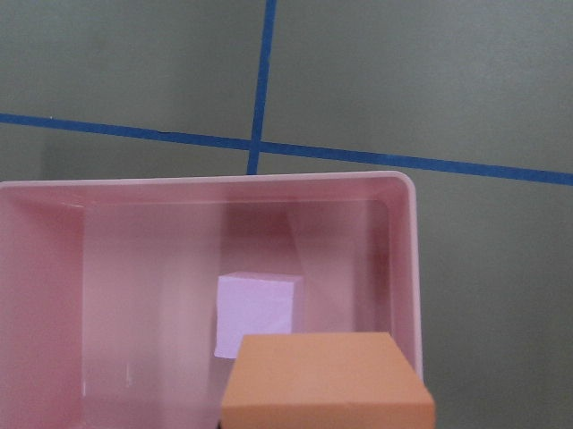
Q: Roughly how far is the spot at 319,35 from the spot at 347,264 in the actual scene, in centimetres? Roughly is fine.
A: 22 centimetres
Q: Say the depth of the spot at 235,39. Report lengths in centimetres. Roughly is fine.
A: 40 centimetres
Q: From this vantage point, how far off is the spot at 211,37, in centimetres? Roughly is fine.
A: 41 centimetres
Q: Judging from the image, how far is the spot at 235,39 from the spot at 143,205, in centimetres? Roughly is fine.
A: 19 centimetres
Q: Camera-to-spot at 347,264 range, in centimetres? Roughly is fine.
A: 37 centimetres
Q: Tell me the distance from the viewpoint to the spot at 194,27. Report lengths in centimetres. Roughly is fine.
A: 41 centimetres
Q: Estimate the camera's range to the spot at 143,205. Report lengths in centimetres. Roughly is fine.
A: 41 centimetres
